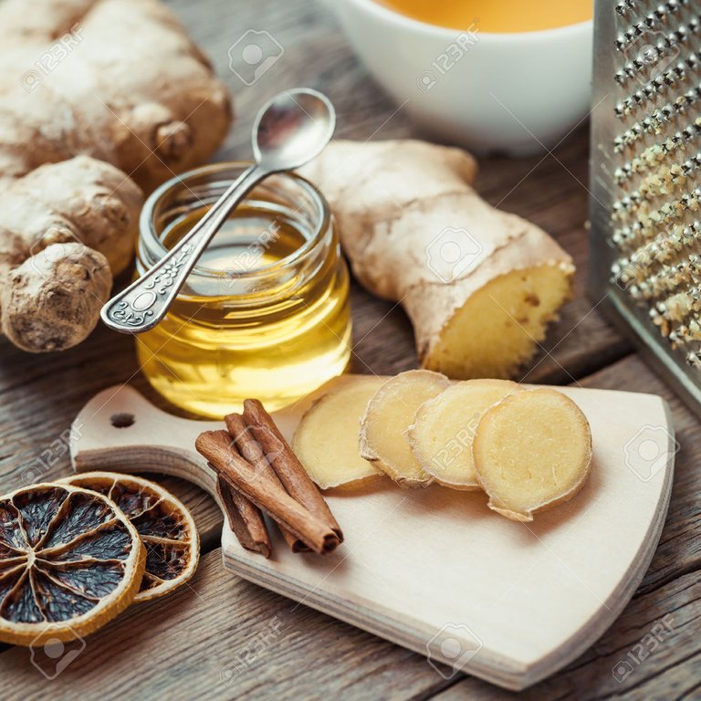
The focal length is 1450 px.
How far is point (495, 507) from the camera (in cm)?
35.9
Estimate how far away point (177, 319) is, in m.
0.39
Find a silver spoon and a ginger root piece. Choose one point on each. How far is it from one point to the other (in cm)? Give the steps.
Silver spoon: pixel (272, 153), depth ≈ 42.4 cm
Ginger root piece: pixel (444, 254), depth ≈ 41.8 cm
Offset across the image ≈ 5.8 cm
Depth offset = 42.4 − 41.8 = 0.6 cm
Straight-line distance = √(offset across the image² + depth offset²) = √(5.8² + 0.6²) = 5.8 cm
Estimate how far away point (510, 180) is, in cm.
48.6
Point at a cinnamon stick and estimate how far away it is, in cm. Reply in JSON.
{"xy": [266, 493], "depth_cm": 36.6}
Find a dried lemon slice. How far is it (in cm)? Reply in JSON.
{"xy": [151, 527], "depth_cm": 37.7}
